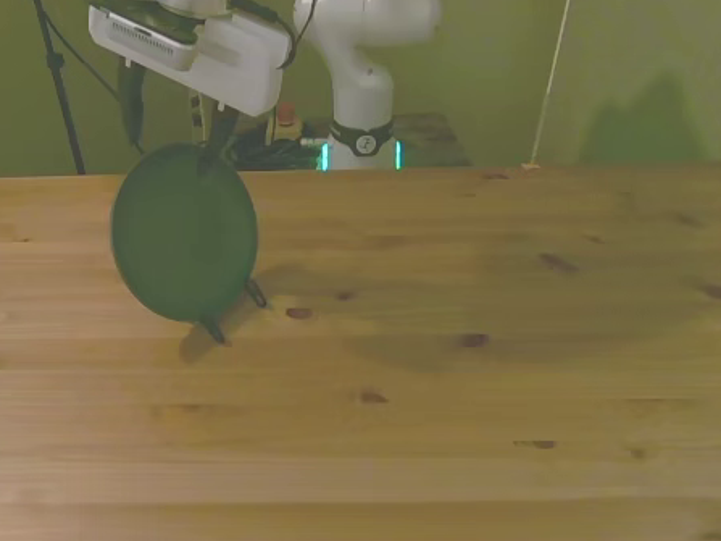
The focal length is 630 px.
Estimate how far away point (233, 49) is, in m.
0.551
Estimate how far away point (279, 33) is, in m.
0.536
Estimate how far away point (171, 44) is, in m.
0.576
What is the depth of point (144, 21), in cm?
57.9
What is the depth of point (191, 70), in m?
0.579
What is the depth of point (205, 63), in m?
0.569
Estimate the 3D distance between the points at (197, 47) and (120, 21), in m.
0.086
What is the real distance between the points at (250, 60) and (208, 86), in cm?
5.4
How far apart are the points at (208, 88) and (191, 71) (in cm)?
2.2
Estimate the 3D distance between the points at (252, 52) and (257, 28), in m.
0.022
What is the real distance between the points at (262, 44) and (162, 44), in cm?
10.5
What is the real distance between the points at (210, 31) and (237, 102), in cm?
6.7
